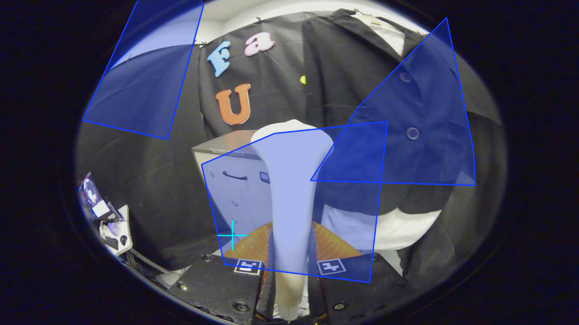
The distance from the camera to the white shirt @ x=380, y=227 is 30.4 cm.
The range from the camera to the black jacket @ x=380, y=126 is 22.5 cm.
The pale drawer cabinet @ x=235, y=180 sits 49.0 cm from the camera.
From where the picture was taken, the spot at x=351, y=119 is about 24.4 cm away.
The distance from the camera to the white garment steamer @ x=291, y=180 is 12.1 cm.
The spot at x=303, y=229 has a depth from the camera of 10.6 cm.
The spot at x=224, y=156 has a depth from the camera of 44.8 cm.
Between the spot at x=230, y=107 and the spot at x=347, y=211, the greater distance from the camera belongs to the spot at x=230, y=107.
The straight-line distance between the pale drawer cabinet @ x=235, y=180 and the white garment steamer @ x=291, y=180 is 42.6 cm.
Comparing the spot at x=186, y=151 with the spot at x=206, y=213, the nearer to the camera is the spot at x=186, y=151.
